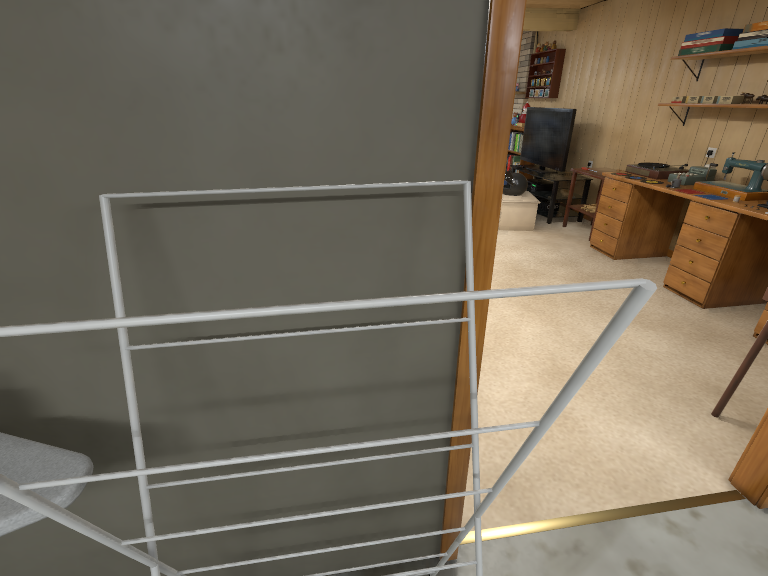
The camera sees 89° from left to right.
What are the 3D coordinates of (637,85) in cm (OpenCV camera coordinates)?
(263.4, -210.4, 404.7)

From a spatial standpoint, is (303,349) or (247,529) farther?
(247,529)

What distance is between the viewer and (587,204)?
182.24 inches

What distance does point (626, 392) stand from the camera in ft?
6.824

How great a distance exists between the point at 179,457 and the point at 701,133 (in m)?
4.450

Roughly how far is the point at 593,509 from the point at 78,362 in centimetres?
174.1

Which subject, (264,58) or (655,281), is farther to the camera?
(655,281)

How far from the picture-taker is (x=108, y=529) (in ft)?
3.461

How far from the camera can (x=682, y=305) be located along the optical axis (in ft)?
9.626

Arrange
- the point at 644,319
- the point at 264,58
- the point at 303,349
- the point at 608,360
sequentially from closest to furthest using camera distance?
the point at 264,58 → the point at 303,349 → the point at 608,360 → the point at 644,319

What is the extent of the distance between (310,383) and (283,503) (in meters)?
0.433

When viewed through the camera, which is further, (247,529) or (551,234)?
(551,234)

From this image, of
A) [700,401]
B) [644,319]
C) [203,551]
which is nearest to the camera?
[203,551]

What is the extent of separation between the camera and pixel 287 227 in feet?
2.524

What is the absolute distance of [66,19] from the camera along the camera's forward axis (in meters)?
0.585

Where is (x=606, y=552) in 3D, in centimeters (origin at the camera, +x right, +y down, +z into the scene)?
(77.2, 91.8, 135.2)

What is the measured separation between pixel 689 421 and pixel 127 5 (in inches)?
99.23

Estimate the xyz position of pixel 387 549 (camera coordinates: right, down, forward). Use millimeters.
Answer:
(11, 858, 1278)

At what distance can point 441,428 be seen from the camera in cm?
107.3

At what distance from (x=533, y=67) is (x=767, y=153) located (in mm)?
3780

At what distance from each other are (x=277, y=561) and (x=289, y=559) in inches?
1.45

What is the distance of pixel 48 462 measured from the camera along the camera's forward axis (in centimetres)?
65.4

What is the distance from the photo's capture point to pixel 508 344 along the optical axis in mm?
2492
